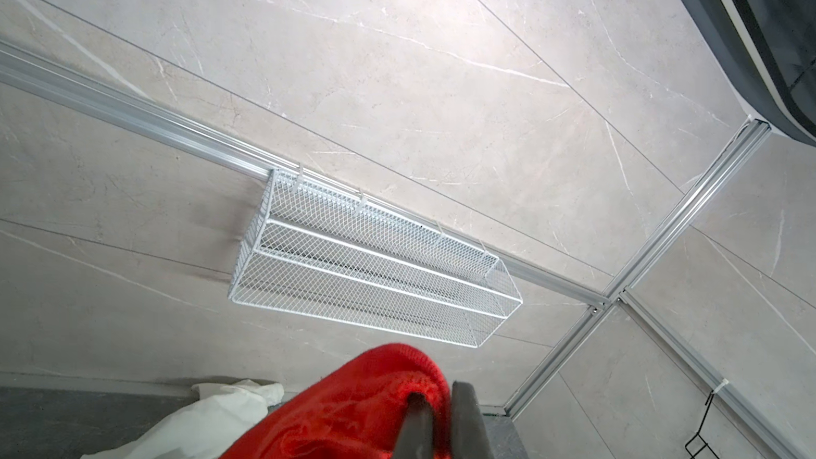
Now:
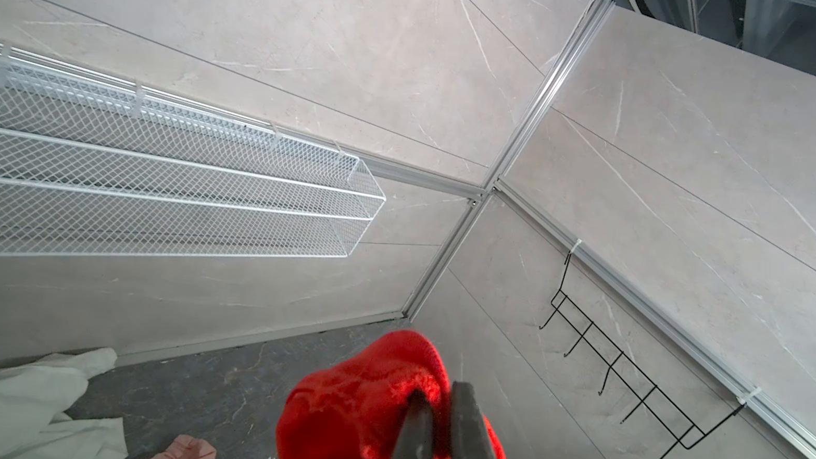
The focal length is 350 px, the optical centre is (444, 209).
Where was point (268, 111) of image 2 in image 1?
[436, 214]
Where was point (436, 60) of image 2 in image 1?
[579, 179]
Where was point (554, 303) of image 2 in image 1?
[689, 449]
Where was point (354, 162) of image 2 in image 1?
[494, 261]
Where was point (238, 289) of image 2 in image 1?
hidden
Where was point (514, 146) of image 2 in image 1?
[645, 259]
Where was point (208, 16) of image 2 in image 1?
[415, 147]
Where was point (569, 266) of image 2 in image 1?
[711, 408]
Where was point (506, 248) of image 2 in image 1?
[630, 368]
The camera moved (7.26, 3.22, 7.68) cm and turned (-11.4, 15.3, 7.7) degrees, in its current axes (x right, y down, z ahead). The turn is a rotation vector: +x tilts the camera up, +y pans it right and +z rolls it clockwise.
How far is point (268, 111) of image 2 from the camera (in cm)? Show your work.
Same point in image 1: (436, 214)
Lens distortion: small
Corrected for the turn = (436, 214) rotated by (11.4, -15.3, -7.7) degrees = (334, 150)
Shift in x = 334 - 268 = 66 px
Pixels from centre = 334 - 444 = -110 px
Depth = (focal length × move right - pixels from centre × move ahead) / shift = (350 × 7.26 - (-110) × 7.68) / 66 = (2541 - (-844.8)) / 66 = 3385.8 / 66 = 51.3 cm
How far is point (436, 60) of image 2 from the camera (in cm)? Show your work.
Same point in image 1: (579, 179)
Lens distortion: small, but non-square pixels can throw off triangulation
Estimated depth ≈ 63.6 cm
